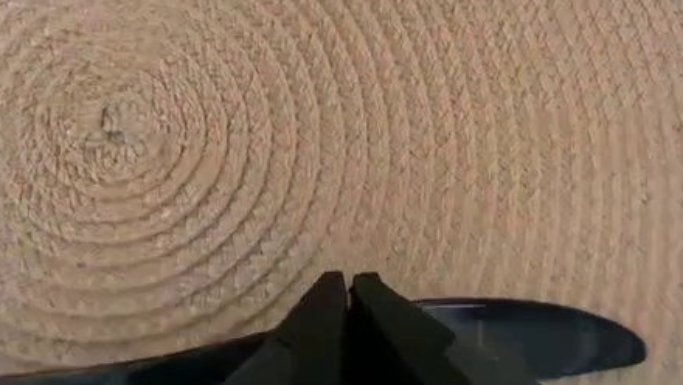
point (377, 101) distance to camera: 12 cm
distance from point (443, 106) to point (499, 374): 7 cm
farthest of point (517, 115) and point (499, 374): Point (517, 115)
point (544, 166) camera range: 13 cm
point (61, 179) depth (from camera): 11 cm
